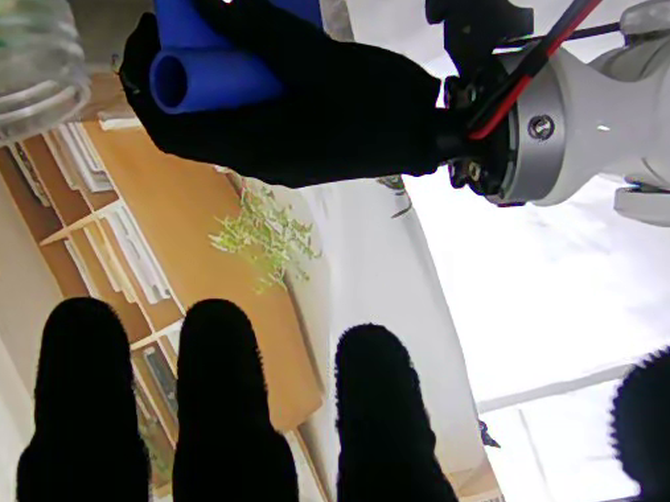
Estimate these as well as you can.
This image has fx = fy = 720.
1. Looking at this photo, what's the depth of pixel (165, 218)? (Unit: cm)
Somewhere near 70 centimetres.
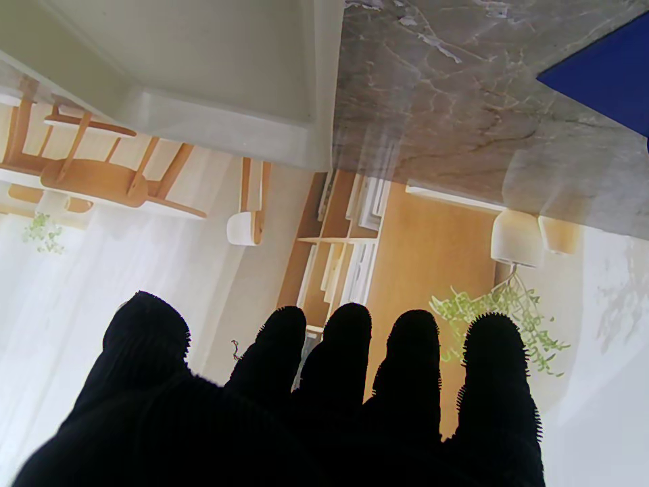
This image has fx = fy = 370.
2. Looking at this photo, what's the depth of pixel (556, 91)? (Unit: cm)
Somewhere near 22 centimetres.
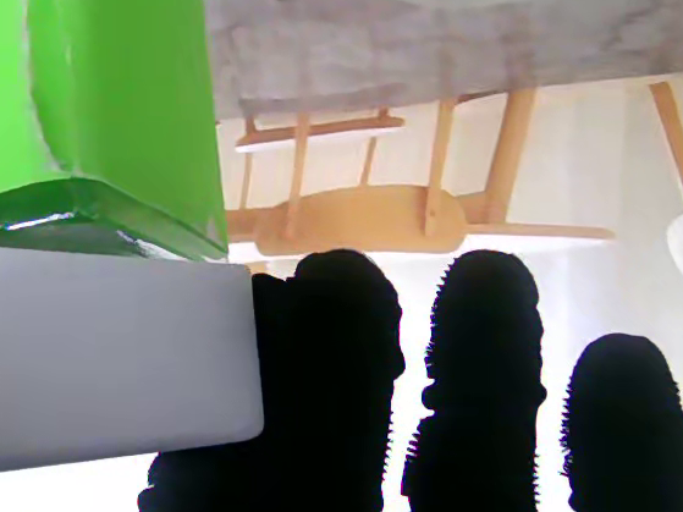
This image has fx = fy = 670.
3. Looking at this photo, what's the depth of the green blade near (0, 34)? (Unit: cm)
Somewhere near 9 centimetres.
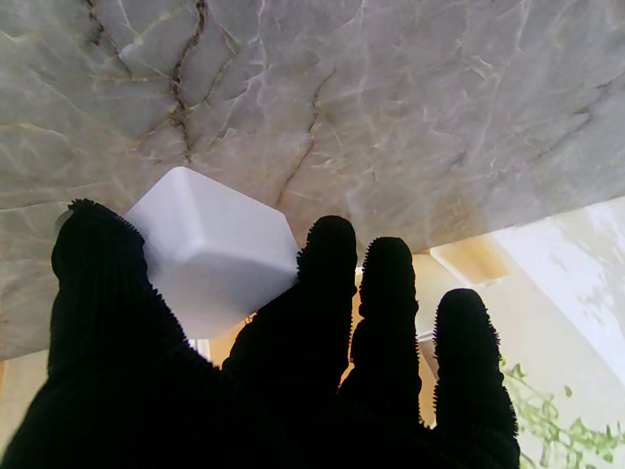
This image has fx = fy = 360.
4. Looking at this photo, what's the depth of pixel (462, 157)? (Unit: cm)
Somewhere near 21 centimetres.
